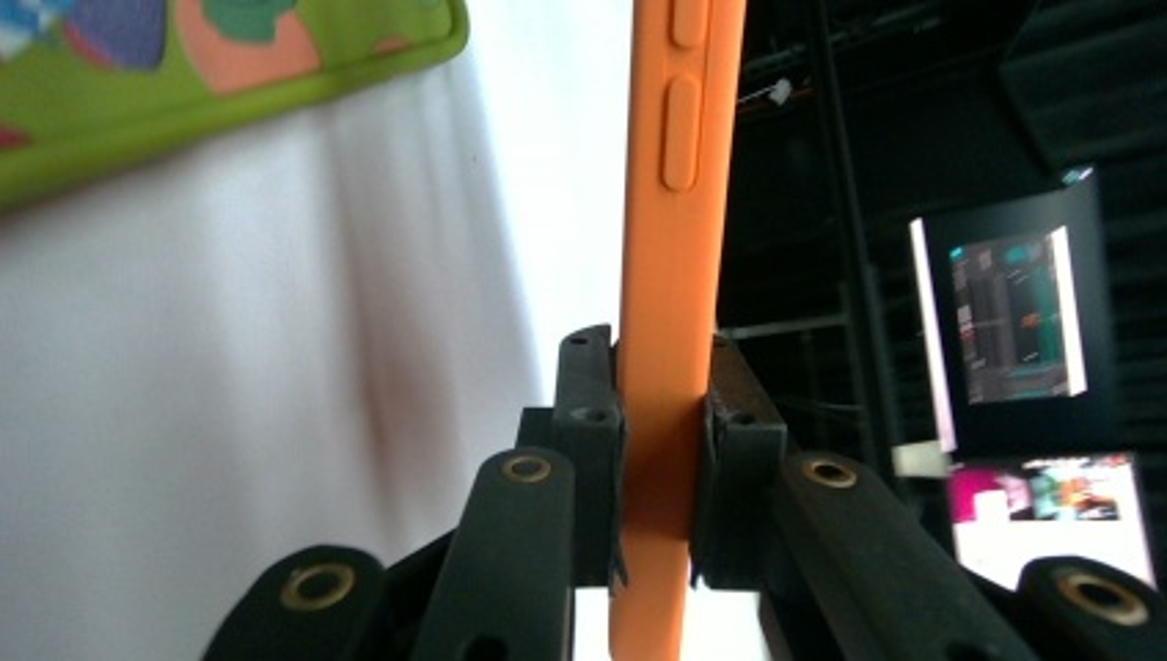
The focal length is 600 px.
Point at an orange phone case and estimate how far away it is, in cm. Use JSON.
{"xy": [686, 31], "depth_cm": 6.7}
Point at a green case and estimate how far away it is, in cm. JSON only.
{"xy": [130, 75], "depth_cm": 9.3}
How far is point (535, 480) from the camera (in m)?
0.069
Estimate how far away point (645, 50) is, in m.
0.068
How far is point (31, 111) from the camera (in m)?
0.081
